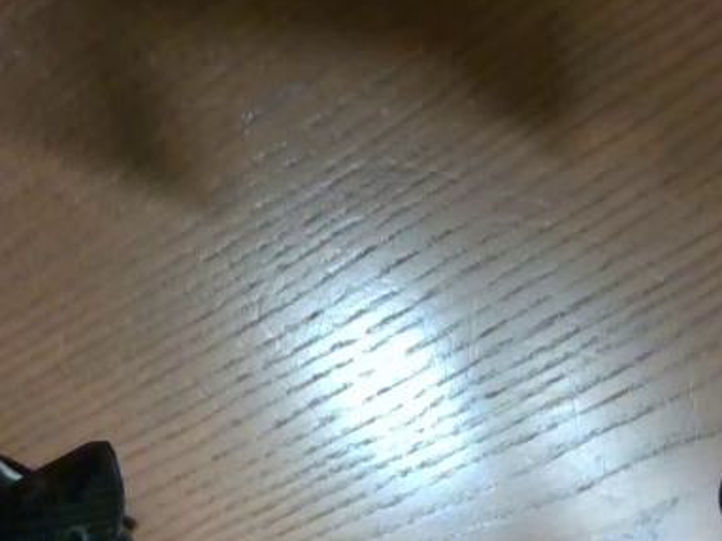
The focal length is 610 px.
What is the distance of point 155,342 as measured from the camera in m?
0.15

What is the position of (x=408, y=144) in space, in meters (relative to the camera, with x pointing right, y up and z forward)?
(0.010, 0.026, 0.127)

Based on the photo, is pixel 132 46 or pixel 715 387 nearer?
pixel 132 46

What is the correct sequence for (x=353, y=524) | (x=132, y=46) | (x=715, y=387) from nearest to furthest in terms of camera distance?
(x=132, y=46), (x=715, y=387), (x=353, y=524)

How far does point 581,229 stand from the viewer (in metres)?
0.13

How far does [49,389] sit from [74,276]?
33 millimetres

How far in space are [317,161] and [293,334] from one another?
42mm

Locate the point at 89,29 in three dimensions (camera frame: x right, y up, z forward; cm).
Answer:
(-5.2, 4.7, 12.3)

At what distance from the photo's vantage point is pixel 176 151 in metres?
0.13

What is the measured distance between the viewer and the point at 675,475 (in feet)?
0.51

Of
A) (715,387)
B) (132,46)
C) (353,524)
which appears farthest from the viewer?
(353,524)

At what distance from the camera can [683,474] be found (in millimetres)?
156

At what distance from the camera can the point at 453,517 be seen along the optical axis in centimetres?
16.6

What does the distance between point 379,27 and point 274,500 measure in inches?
4.82

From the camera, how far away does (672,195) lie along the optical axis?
127mm

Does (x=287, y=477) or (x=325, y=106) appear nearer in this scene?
(x=325, y=106)

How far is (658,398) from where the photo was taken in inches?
5.80

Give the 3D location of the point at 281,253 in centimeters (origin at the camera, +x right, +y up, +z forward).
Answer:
(-1.7, 0.4, 13.9)

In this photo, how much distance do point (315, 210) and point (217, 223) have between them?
0.02 m

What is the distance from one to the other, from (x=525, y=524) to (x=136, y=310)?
4.59 inches

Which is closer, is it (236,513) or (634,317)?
(634,317)

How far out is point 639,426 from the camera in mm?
151

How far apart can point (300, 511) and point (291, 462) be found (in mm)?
17
